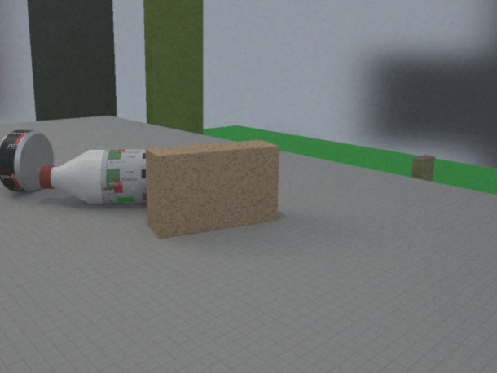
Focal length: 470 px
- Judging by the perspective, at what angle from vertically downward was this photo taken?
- 75°
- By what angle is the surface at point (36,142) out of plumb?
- 0°
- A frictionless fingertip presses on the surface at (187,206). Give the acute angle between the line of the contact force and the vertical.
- 90°
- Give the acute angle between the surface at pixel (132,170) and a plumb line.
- 26°
